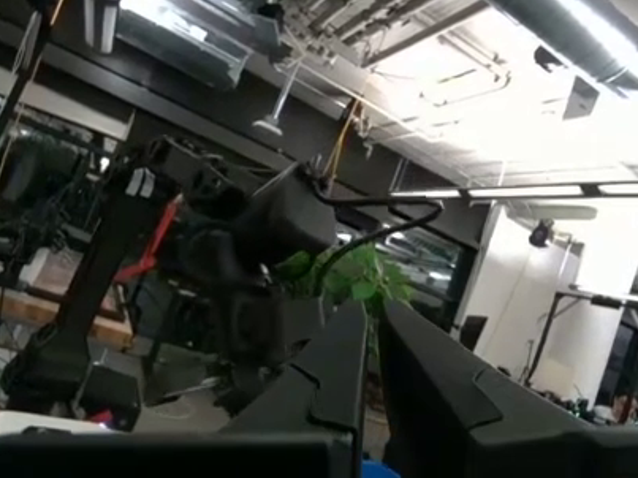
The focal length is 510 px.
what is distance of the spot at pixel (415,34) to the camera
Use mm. around 3787 millimeters
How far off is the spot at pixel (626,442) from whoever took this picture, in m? around 0.036 meters
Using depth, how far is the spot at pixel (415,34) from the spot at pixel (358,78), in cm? around 90.3 centimeters
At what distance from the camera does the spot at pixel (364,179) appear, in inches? around 217.6 inches
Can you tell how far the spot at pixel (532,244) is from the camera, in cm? around 527.3 centimeters
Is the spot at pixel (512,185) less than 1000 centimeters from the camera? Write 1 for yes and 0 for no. 1
